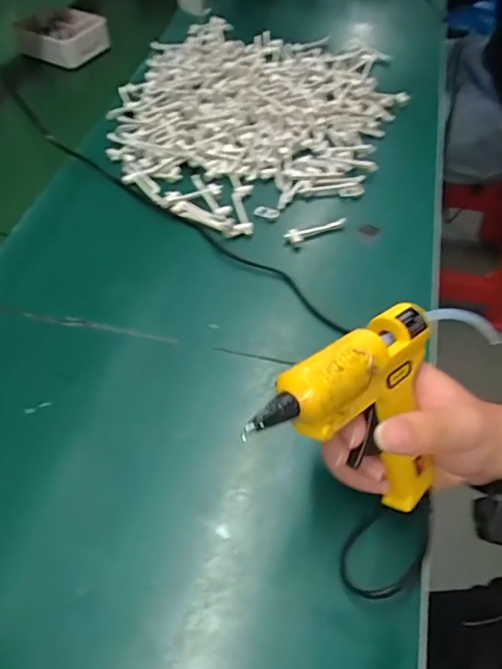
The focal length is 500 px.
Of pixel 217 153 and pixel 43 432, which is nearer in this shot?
pixel 43 432

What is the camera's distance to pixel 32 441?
1.293 ft

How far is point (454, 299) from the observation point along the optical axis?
134.5 centimetres

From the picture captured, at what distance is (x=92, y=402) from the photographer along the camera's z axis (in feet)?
1.35

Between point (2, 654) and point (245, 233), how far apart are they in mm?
402

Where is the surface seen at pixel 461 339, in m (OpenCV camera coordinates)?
(0.660, 0.017, 1.563)

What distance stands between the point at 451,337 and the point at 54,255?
134.3 cm

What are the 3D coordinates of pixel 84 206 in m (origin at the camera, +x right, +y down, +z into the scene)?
(-0.182, -0.141, 0.546)

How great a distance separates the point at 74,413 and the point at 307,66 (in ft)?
1.94

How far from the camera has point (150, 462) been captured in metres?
0.39

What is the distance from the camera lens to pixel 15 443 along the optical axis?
1.289 ft

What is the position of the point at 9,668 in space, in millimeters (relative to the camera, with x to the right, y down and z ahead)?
(-151, 209, 310)

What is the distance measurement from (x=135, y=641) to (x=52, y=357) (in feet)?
0.76

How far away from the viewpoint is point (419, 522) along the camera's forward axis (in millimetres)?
341

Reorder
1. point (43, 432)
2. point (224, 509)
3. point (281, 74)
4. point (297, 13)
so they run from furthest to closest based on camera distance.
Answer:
1. point (297, 13)
2. point (281, 74)
3. point (43, 432)
4. point (224, 509)

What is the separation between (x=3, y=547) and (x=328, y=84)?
665 mm

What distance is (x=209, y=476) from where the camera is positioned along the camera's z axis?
376 mm

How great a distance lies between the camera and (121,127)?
0.65 meters

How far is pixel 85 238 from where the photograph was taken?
52.5 centimetres

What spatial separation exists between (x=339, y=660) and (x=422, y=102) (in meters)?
0.67

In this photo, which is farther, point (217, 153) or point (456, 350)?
point (456, 350)

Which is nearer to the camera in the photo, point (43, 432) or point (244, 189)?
point (43, 432)

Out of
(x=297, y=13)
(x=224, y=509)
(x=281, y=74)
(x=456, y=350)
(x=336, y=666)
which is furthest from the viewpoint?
(x=456, y=350)
